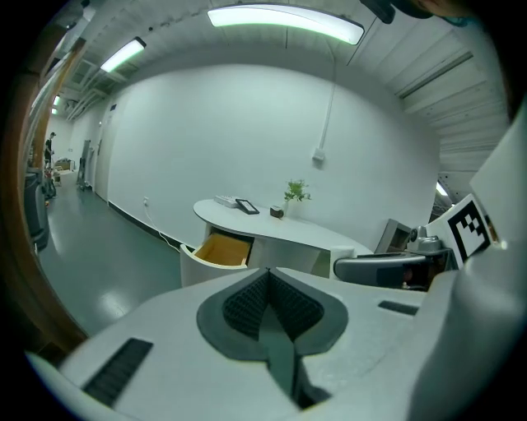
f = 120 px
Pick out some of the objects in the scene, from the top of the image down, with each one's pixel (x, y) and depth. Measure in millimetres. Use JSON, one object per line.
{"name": "white wall outlet", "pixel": [319, 155], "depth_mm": 950}
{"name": "green potted plant", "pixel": [296, 191], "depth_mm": 910}
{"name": "black picture frame", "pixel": [245, 205], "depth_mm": 815}
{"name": "white chair", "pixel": [194, 270], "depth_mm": 356}

